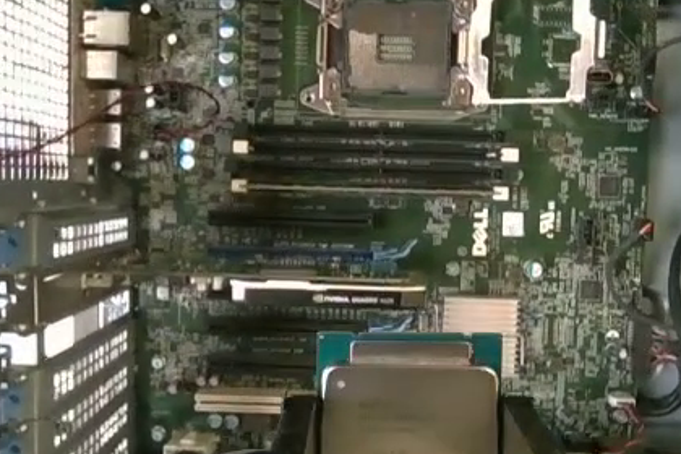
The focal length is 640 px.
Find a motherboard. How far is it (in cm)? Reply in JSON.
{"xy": [385, 135], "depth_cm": 35.3}
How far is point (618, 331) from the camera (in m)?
0.365
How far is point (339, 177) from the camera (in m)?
0.355
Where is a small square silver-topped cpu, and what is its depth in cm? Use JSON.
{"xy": [411, 433], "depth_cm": 15.6}
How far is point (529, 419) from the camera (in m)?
0.146
